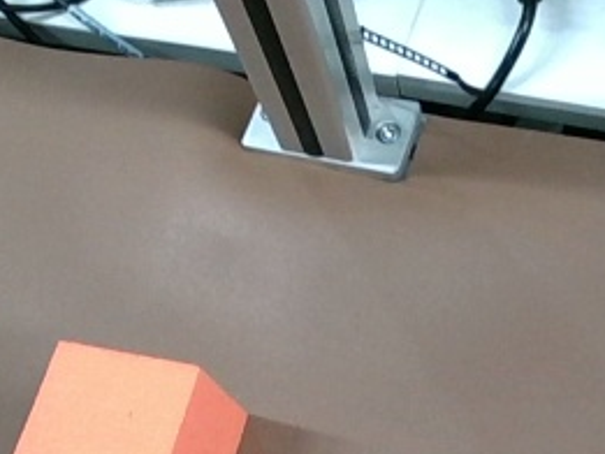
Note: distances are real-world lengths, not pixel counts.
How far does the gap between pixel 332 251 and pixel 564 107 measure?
13.2 cm

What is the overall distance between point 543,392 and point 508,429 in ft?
0.070

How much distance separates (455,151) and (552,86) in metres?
0.060

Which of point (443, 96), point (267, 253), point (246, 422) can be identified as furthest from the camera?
point (443, 96)

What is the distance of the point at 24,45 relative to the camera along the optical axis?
0.515 meters

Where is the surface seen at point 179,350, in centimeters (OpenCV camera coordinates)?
(-5.4, 5.6, 40.4)

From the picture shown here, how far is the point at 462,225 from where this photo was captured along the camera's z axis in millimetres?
401

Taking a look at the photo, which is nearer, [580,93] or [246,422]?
[246,422]

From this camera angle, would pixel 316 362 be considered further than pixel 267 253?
No

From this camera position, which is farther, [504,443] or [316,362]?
[316,362]

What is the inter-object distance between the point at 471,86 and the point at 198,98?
13.9 centimetres

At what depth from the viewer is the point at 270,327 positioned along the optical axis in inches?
15.73

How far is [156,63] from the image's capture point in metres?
0.485

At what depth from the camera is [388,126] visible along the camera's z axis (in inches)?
16.68

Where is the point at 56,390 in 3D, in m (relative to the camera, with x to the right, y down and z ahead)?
(-0.090, 0.061, 0.339)

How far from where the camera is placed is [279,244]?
0.419 metres

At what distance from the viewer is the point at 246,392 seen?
387mm

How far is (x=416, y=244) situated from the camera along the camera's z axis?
1.321 feet

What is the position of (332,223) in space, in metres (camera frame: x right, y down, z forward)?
(0.015, -0.001, 0.418)

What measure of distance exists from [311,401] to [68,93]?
22.2 cm

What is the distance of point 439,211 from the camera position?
0.407 metres

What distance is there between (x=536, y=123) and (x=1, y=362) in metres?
0.279

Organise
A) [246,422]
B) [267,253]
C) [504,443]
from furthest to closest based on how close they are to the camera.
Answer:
[267,253], [246,422], [504,443]
